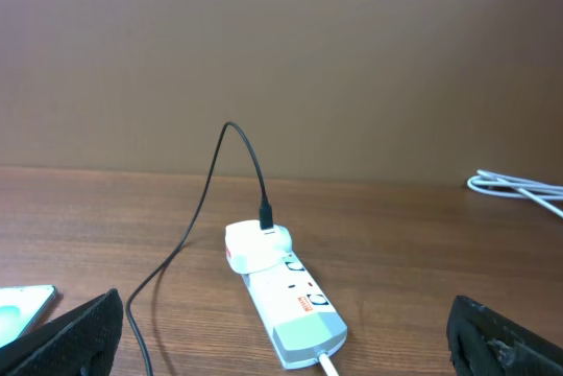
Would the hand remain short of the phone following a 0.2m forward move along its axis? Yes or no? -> No
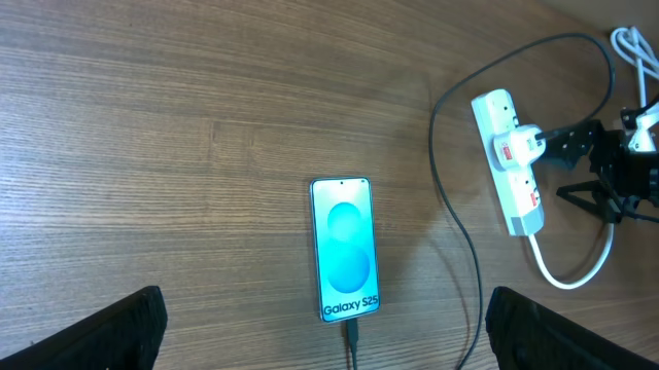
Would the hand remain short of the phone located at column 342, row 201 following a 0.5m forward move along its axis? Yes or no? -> No
